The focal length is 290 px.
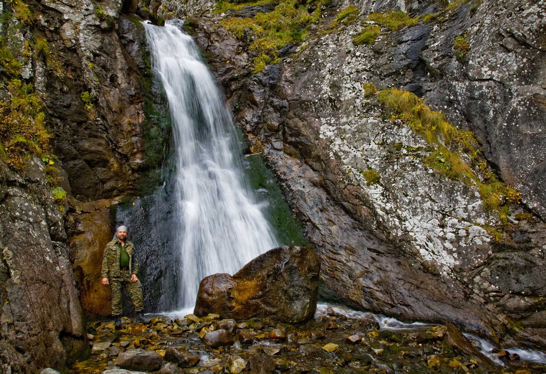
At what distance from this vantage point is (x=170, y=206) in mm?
8133

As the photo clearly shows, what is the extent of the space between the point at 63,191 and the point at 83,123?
2598 millimetres

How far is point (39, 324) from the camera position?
376 centimetres

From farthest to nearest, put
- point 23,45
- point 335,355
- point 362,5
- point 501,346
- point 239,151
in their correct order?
point 362,5 → point 239,151 → point 23,45 → point 501,346 → point 335,355

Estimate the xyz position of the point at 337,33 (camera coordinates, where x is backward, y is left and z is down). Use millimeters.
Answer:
(-11539, -2555, -6048)

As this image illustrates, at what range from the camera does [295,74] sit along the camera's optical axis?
1110 centimetres

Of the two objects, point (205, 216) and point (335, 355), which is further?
point (205, 216)

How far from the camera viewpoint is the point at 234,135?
10969 millimetres

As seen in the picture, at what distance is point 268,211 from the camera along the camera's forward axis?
8.70 m

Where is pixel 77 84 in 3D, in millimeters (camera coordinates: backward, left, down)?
(-8055, 5371, -2823)

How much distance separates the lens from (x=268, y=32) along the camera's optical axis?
43.1 feet

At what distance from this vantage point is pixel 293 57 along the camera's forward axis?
38.3ft

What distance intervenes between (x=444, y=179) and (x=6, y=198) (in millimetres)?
8648

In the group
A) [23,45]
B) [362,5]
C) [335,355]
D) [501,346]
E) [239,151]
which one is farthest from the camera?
[362,5]

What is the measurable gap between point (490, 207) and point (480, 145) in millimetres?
1778

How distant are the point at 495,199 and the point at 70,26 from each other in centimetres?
1217

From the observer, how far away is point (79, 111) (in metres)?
7.73

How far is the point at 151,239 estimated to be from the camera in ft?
23.5

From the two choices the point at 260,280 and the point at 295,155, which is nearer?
the point at 260,280

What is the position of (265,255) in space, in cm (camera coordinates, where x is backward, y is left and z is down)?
(-603, 15, 141)

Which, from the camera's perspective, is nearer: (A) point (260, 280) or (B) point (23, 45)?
(A) point (260, 280)

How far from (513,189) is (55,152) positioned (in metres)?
10.5

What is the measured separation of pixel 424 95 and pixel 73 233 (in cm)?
974
